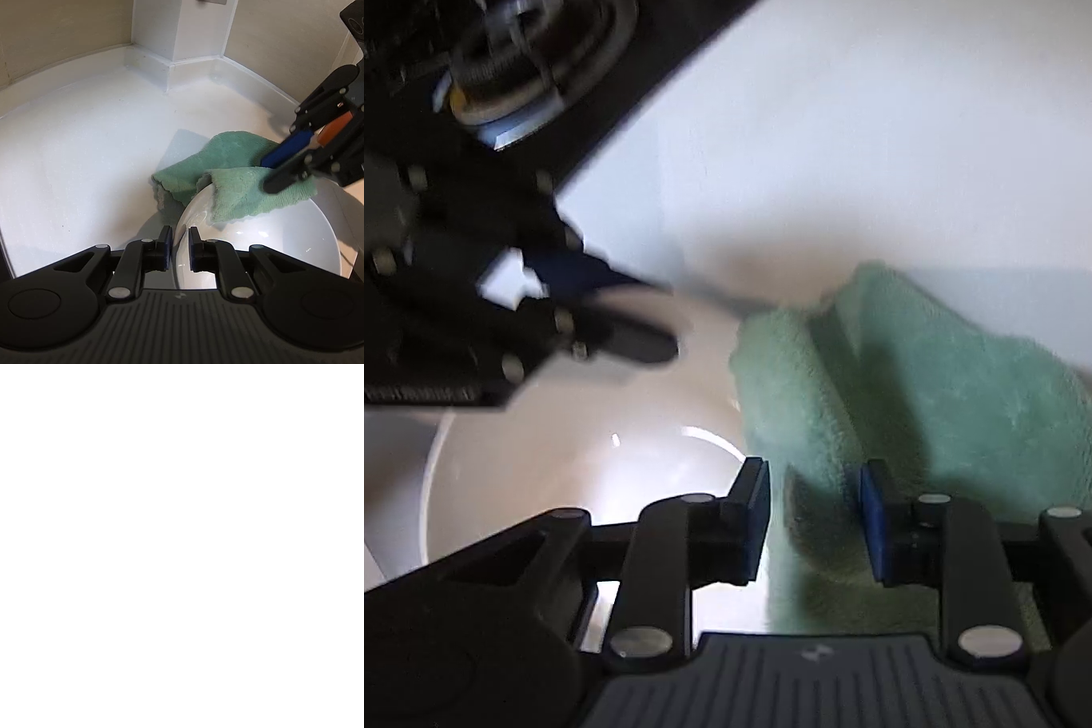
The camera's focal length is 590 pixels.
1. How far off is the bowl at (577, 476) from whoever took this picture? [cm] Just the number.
27.6
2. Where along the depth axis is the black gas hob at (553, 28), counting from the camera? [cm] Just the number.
39.9
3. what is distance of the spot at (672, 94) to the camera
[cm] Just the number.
37.8
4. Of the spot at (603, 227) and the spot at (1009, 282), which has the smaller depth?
spot at (1009, 282)
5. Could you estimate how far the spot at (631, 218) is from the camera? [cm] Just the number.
34.3
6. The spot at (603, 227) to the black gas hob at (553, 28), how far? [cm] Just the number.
19.6
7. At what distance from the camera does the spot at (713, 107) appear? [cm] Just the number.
35.9
